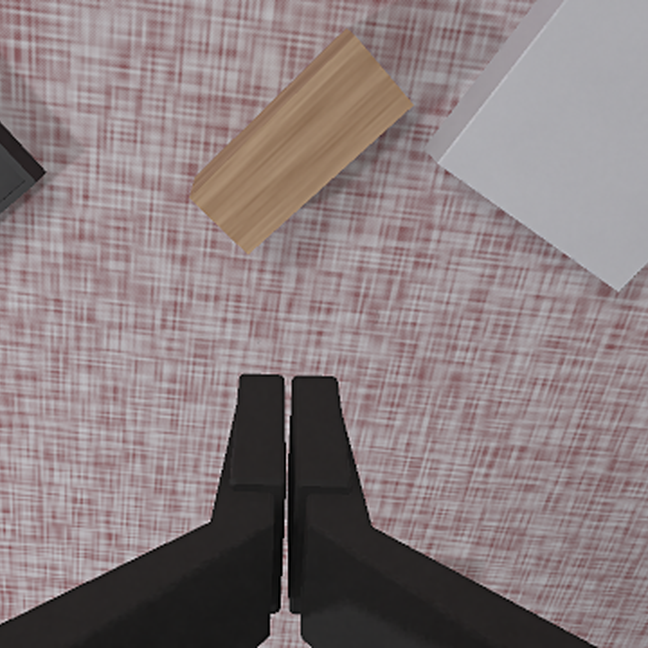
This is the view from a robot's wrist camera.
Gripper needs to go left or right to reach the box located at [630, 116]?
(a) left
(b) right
b
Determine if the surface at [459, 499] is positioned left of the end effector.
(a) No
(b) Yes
a
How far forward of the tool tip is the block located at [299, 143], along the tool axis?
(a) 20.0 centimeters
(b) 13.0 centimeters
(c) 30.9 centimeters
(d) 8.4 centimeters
a
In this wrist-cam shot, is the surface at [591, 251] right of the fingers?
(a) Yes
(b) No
a
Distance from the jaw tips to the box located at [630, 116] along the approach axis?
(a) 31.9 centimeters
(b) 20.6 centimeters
b
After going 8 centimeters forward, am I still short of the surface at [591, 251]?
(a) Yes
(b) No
a
